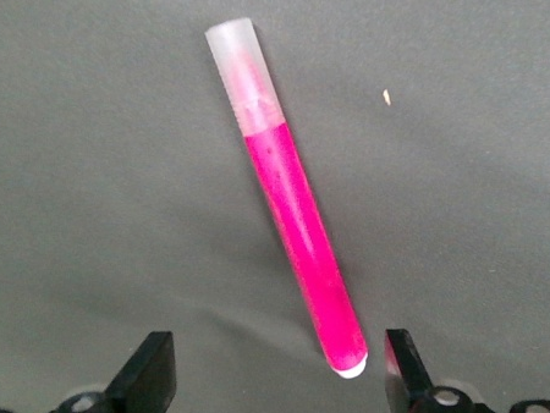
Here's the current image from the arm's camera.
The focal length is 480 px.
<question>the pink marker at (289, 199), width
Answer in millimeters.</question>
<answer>15mm</answer>
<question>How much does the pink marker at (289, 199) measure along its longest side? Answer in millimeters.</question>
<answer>132mm</answer>
